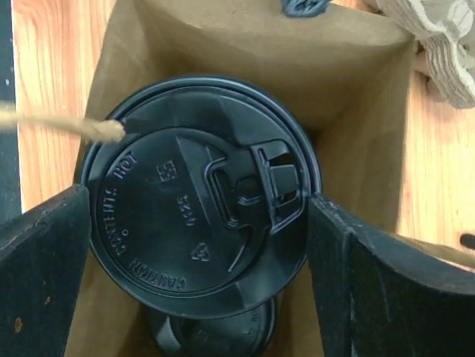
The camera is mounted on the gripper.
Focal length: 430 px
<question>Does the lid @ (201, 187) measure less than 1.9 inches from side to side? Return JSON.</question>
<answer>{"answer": false}</answer>
